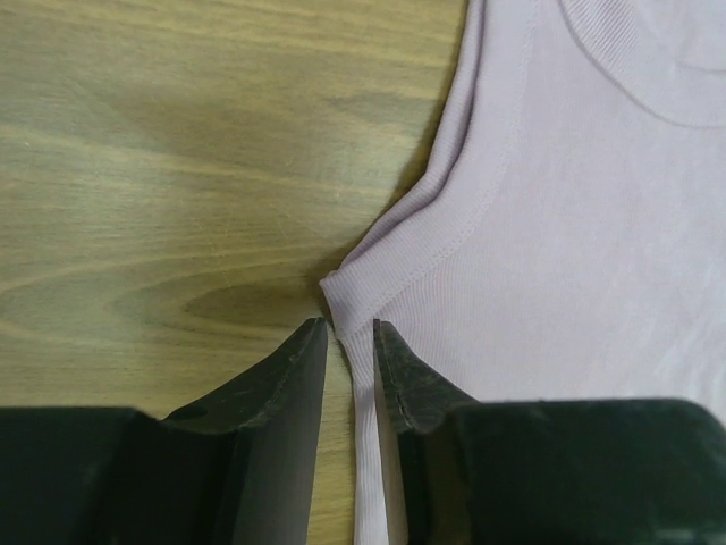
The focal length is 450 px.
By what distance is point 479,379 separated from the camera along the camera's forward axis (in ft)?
0.68

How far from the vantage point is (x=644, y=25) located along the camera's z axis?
18.5 centimetres

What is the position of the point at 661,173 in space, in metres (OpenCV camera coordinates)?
(0.141, -0.050, 0.209)

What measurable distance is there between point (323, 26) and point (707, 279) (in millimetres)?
235

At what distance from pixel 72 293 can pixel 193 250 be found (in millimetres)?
41

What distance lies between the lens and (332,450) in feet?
0.63

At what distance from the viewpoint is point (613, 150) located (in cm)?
19.6

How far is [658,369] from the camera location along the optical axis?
245 mm

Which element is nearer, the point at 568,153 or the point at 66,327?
the point at 66,327

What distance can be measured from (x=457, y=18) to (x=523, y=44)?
0.097 feet

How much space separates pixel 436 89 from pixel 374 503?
0.598 feet

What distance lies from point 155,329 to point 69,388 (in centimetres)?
3.5

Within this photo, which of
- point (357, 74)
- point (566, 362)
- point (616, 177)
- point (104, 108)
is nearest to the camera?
point (104, 108)

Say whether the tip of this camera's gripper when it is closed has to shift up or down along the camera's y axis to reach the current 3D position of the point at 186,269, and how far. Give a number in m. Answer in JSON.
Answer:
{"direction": "up", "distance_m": 0.019}

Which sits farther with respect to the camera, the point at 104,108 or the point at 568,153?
the point at 568,153

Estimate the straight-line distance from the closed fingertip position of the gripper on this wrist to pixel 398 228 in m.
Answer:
0.04

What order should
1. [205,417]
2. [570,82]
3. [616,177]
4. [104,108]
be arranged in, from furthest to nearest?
[616,177] → [570,82] → [104,108] → [205,417]

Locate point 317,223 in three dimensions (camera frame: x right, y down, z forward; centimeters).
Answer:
(-1.8, -2.1, 16.4)

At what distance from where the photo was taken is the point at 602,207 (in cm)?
20.3

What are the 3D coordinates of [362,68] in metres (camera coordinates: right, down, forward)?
(-0.001, -0.074, 0.155)

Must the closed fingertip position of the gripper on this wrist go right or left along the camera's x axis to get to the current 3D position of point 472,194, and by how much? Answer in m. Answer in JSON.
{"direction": "right", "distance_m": 0.049}

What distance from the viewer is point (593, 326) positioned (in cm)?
22.1

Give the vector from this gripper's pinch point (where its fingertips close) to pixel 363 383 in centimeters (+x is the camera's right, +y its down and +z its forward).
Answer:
(0.5, 2.8, 3.8)

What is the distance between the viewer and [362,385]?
18.7 centimetres

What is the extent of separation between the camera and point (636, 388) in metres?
0.24

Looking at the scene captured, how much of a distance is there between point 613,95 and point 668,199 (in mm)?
63

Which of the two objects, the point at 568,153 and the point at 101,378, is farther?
the point at 568,153
